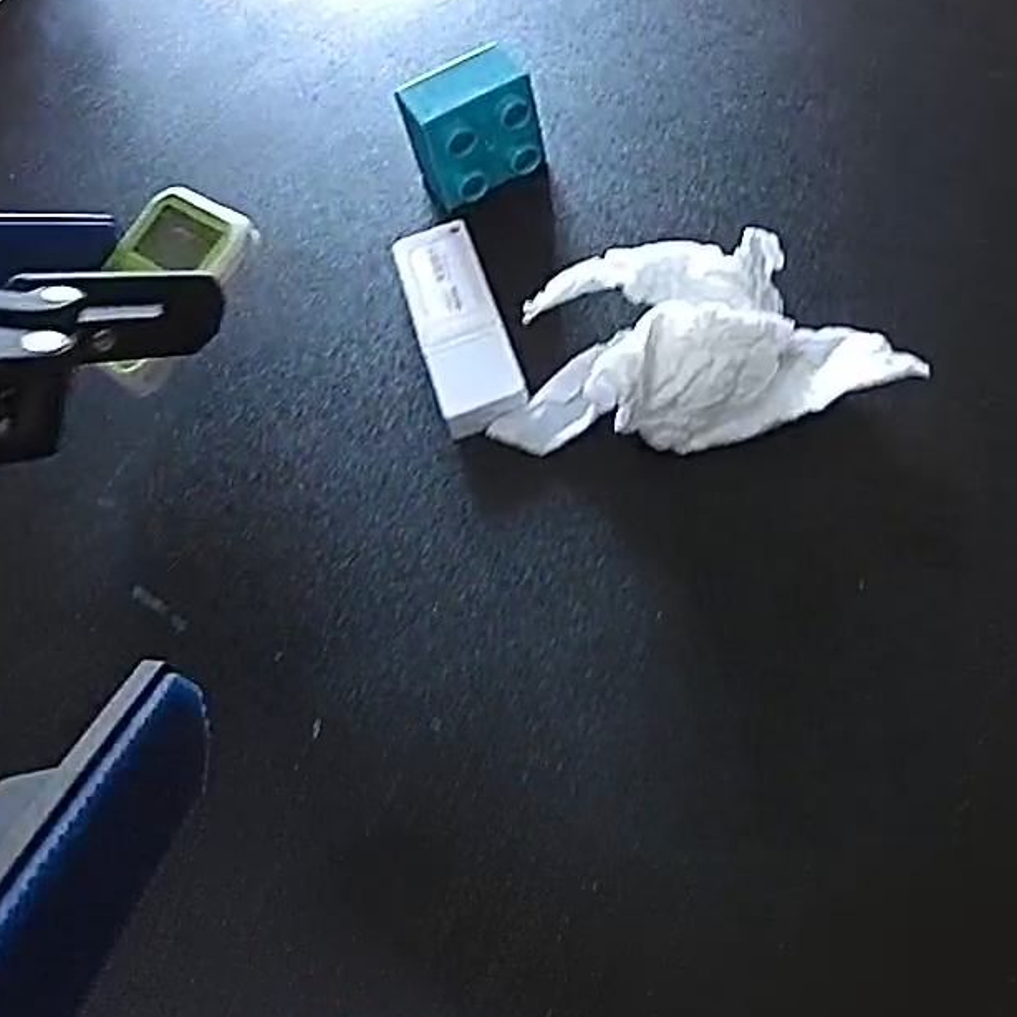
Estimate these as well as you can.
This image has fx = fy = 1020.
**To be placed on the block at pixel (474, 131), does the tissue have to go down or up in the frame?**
up

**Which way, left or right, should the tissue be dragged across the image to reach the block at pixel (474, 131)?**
left

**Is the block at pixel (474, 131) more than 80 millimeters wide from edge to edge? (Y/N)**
N

